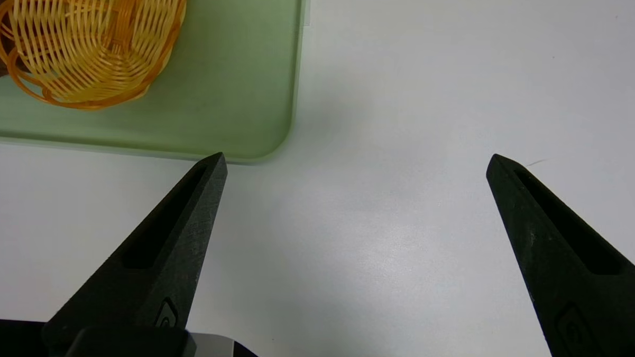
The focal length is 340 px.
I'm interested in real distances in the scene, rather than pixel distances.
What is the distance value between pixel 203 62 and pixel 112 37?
0.06m

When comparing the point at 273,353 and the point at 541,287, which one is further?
the point at 273,353

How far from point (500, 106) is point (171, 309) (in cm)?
27.7

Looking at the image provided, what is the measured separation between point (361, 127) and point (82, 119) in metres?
0.21

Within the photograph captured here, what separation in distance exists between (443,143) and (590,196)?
0.432 feet

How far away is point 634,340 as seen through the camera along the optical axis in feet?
0.19

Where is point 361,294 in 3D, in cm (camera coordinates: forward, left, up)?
(27.8, -3.6, -9.5)

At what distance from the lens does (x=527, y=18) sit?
0.27 meters

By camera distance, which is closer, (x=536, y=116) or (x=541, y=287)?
(x=541, y=287)

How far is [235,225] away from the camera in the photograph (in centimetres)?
27.4

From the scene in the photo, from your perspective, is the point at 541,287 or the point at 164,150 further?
the point at 164,150

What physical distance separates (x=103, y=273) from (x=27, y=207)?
269 mm

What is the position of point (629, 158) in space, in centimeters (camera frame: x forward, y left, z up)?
(27.4, -25.7, 1.7)

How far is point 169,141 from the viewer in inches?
10.55

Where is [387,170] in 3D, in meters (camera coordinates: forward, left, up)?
(0.272, -0.056, 0.006)

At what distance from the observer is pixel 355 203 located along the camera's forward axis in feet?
0.90

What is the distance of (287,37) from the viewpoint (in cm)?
26.5

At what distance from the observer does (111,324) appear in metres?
0.06

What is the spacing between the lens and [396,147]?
271 mm

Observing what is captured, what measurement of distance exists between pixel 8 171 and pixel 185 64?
161mm

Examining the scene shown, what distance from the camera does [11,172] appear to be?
0.27 m
